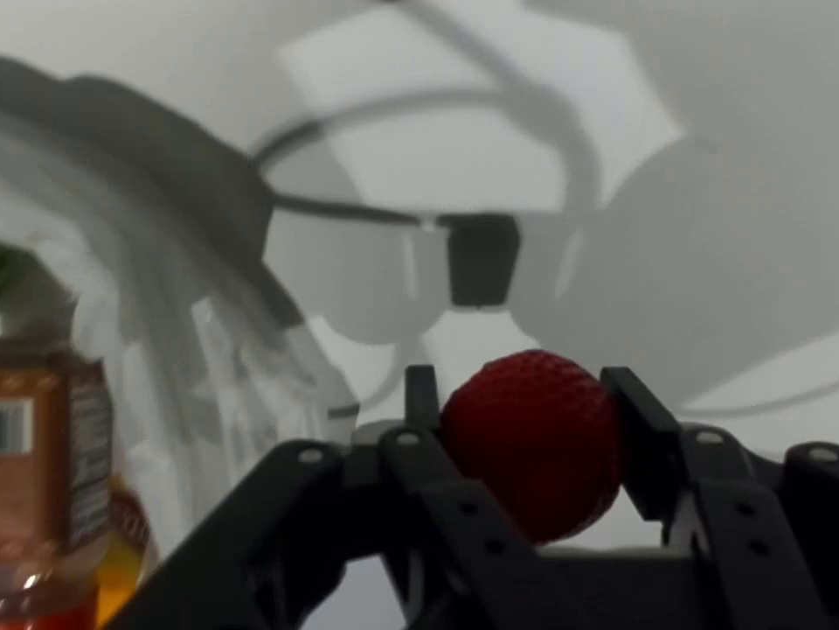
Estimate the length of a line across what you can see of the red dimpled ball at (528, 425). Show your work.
Physical size ≈ 4.1 cm
Edges: (477, 373), (609, 506)
Apparent size = sqrt((609 - 477)^2 + (506 - 373)^2) = 187 px
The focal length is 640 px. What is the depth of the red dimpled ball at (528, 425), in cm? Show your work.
Depth = focal length * physical size / apparent size = 640 * 4.1 / 187 = 14.0 cm
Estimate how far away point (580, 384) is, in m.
0.145
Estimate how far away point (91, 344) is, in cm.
19.9
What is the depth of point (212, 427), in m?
0.220
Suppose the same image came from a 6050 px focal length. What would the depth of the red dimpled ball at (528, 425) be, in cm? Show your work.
Depth = focal length * physical size / apparent size = 6050 * 4.1 / 187 = 132.6 cm
